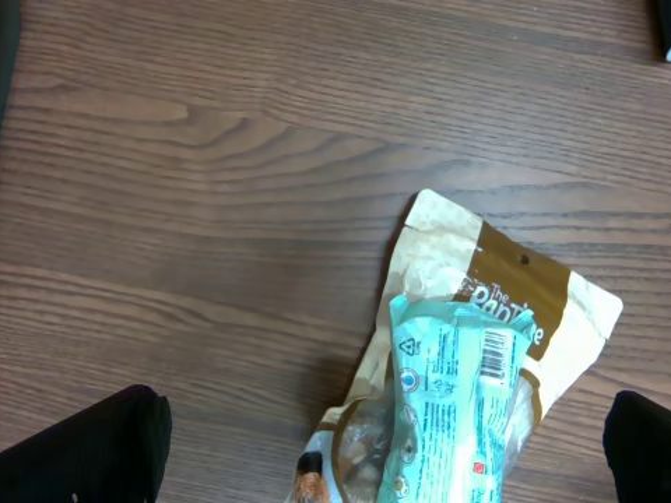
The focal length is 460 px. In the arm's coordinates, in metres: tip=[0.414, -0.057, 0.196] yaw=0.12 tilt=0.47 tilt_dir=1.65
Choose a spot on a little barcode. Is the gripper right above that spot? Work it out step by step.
Little barcode: at (491, 355)
Going straight down, the gripper lands at: (371, 309)
Offset right in the picture ~ 0.063 m
Offset up in the picture ~ -0.019 m
Picture right, in the arm's axes = (cos(yaw), sin(yaw)) = (cos(0.12), sin(0.12)) = (0.993, 0.120)
Picture up, in the arm's axes = (-sin(yaw), cos(yaw)) = (-0.120, 0.993)
Move = offset right * picture right + offset up * picture up = 0.063 * (0.993, 0.120) + (-0.019) * (-0.120, 0.993) = (0.065, -0.011) m
Goal = tip + move = (0.414, -0.057) + (0.065, -0.011) = (0.479, -0.068) m
Distance to move = sqrt(0.065**2 + (-0.011)**2) = 0.066 m
Lined up (within 0.02 m)? 0.066 >= 0.02, so no
